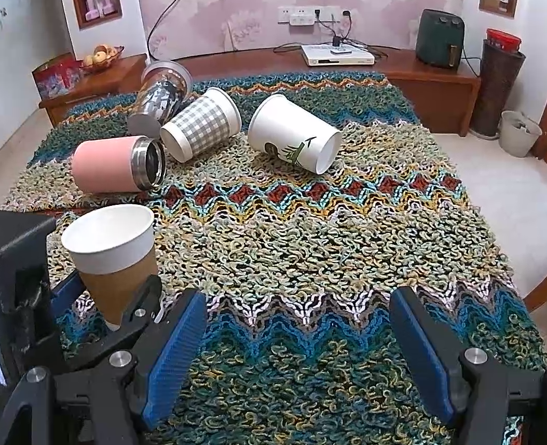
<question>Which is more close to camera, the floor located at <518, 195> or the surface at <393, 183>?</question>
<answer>The surface at <393, 183>.</answer>
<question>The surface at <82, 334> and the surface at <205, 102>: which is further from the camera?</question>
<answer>The surface at <205, 102>.</answer>
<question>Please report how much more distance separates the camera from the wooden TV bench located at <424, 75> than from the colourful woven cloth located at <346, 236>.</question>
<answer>~0.977 m.</answer>
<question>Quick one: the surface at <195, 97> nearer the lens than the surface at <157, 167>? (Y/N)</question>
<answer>N.</answer>
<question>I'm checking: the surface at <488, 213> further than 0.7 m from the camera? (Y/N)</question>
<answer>Y.</answer>
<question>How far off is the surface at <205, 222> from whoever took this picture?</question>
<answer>~0.315 m.</answer>
